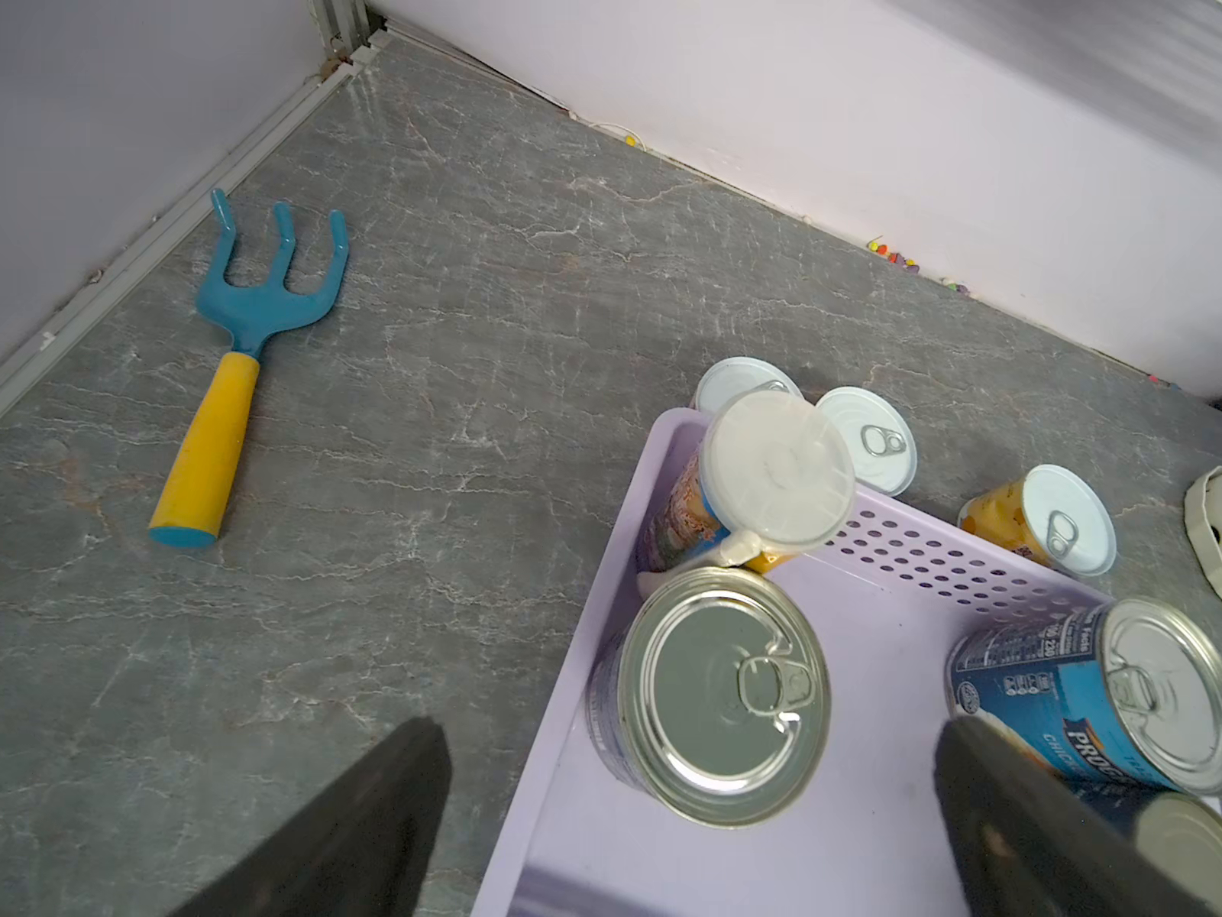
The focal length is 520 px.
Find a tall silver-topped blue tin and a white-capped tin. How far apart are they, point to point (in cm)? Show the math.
Tall silver-topped blue tin: pixel (724, 689), depth ≈ 18.9 cm
White-capped tin: pixel (777, 468), depth ≈ 20.5 cm
Offset in the image plane ≈ 7.9 cm
Depth offset = 20.5 − 18.9 = 1.6 cm
Distance = √(offset in the image plane² + depth offset²) = √(7.9² + 1.6²) = 8.1 cm
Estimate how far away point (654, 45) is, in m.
0.45
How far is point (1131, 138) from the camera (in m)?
0.42
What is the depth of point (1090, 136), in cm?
42.9
